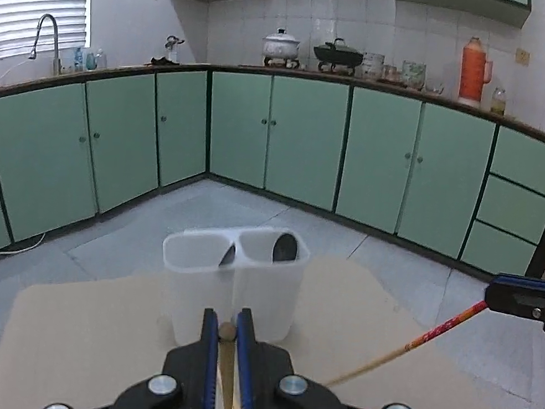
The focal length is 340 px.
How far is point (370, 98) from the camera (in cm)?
143.1
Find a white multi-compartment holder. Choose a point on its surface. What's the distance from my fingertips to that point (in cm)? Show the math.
Where the fingertips would meet: pixel (226, 327), depth ≈ 13.1 cm
White multi-compartment holder: pixel (256, 283), depth ≈ 34.7 cm
Ahead = object depth − fingertip depth = 34.7 − 13.1 = 21.6 cm
Right of the fingertips ≈ 3.1 cm
Down from the fingertips ≈ 1.2 cm
Straight-line distance = √(ahead² + right² + down²) = √(21.6² + 3.1² + 1.2²) = 21.9 cm
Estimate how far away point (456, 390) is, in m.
0.311
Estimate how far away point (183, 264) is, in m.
0.373
